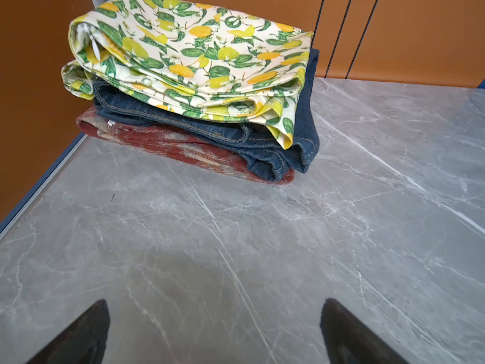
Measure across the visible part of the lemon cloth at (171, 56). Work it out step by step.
Physical size ≈ 18.1 cm
Edge pixels: (69, 31), (300, 89)
Size in pixels = √((300 - 69)² + (89 - 31)²) = 238 px
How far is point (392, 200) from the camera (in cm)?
21.6
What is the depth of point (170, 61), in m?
0.198
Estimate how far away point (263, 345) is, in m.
0.150
